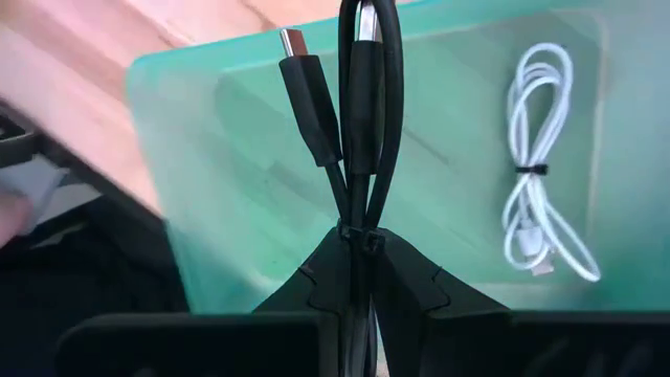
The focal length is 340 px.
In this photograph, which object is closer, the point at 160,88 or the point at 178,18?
the point at 178,18

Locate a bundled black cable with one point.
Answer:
(361, 95)

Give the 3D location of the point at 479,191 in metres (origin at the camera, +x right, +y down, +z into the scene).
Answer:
(0.095, 0.004, 0.219)

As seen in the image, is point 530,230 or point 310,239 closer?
point 530,230

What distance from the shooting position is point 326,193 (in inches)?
9.78

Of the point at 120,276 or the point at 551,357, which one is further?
the point at 120,276

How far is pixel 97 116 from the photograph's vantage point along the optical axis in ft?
0.908

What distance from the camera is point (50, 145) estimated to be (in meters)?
0.293

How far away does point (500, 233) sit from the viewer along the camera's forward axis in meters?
0.225

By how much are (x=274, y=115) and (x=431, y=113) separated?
10.6 centimetres

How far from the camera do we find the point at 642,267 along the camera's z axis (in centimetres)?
20.9

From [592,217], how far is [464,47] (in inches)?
5.12

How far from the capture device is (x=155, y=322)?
0.035m

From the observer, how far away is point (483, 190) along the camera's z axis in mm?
219

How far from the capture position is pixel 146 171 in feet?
0.932

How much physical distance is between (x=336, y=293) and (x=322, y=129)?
45 mm

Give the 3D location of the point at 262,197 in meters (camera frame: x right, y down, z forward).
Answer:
(-0.055, 0.010, 0.264)

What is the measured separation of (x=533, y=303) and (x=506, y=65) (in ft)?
0.530
